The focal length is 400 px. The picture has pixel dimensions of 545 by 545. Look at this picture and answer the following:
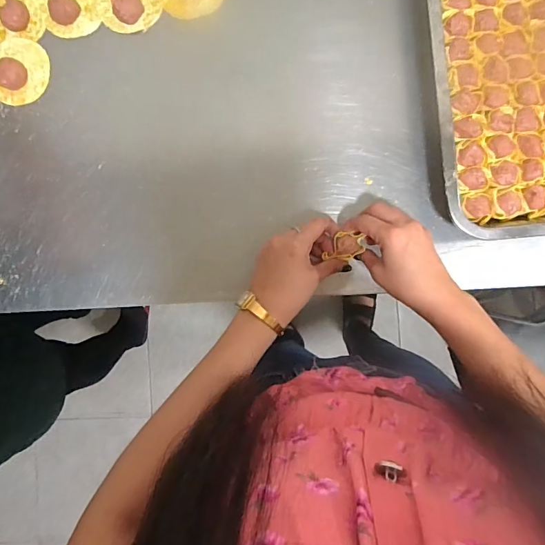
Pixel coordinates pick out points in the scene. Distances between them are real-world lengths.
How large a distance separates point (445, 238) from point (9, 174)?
54.1 cm

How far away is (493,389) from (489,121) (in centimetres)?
27.7

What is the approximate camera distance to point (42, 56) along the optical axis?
1.546 feet

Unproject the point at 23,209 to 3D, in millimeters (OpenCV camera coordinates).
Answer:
(-315, -80, 488)

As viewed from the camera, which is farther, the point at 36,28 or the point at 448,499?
the point at 36,28

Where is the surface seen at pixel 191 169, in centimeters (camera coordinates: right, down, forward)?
(-9.9, -12.6, 47.7)

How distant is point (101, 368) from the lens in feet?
3.20

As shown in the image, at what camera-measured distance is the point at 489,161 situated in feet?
1.44

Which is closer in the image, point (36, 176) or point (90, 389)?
point (36, 176)

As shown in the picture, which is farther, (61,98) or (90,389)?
(90,389)

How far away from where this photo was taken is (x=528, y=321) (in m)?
0.85

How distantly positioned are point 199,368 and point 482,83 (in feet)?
1.37

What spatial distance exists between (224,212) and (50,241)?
224 mm

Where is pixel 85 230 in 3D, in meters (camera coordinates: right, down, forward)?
(-0.235, -0.053, 0.491)

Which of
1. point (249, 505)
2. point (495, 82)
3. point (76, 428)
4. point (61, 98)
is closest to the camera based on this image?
point (249, 505)

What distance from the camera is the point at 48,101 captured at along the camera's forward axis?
47.7 centimetres

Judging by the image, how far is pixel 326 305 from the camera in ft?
4.24

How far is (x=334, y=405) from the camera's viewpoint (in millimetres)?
334

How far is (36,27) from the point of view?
0.46 m

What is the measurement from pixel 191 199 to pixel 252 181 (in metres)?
0.08

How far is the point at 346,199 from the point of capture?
18.77 inches

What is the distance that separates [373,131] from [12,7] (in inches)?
18.53

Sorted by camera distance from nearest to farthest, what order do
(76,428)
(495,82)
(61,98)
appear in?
(495,82)
(61,98)
(76,428)
